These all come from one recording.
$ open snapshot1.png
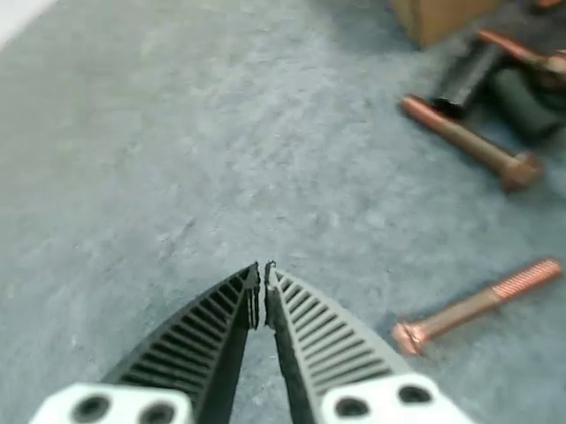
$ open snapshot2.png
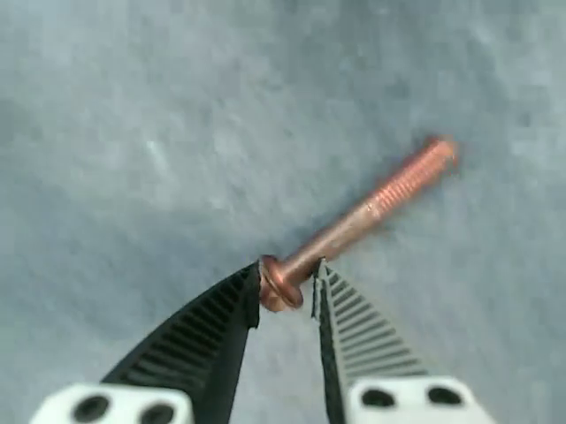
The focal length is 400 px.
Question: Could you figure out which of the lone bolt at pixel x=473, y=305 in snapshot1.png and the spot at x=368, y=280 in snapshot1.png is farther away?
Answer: The spot at x=368, y=280 in snapshot1.png

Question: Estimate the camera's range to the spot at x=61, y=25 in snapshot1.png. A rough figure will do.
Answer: Approximately 39 cm

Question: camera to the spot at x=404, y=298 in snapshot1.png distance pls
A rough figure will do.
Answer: Approximately 19 cm

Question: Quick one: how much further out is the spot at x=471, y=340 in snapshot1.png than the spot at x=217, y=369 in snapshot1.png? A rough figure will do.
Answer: Approximately 9 cm

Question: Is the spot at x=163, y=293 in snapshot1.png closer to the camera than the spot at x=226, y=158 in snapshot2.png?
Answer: No

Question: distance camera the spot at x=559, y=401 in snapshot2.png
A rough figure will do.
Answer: Approximately 15 cm

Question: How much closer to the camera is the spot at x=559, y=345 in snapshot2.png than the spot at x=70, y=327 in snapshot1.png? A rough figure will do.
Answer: 14 cm

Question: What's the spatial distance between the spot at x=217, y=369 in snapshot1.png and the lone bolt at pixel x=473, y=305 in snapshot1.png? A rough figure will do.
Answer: Approximately 13 cm

